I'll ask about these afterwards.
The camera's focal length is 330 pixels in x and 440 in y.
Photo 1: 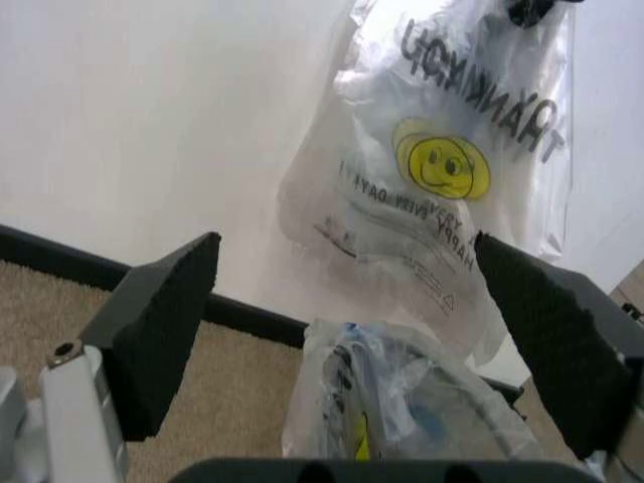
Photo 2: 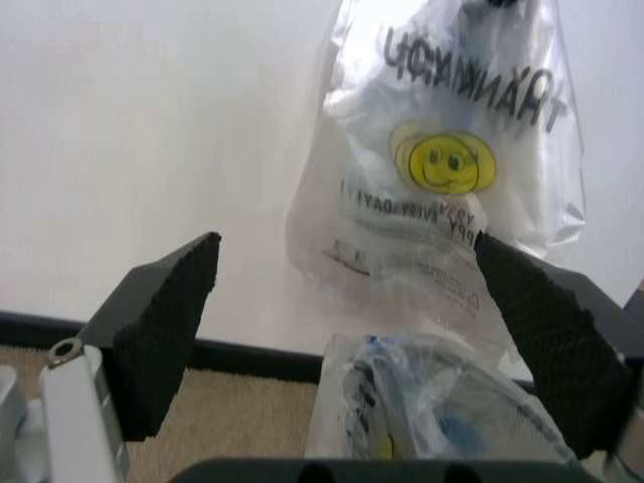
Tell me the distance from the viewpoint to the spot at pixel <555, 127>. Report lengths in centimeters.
36.1 cm.
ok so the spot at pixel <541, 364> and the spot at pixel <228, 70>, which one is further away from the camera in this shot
The spot at pixel <228, 70>.
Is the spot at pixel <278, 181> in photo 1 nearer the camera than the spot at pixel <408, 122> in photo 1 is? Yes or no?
No.
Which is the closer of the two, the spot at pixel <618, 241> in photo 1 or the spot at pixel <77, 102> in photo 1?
The spot at pixel <77, 102> in photo 1.
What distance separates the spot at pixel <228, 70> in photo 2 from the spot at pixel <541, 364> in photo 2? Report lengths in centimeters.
39.4 cm.
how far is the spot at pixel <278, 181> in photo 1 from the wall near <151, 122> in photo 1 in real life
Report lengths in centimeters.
17.3 cm.
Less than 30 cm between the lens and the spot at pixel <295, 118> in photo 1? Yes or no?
No.
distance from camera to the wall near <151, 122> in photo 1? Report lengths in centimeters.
41.8 cm.
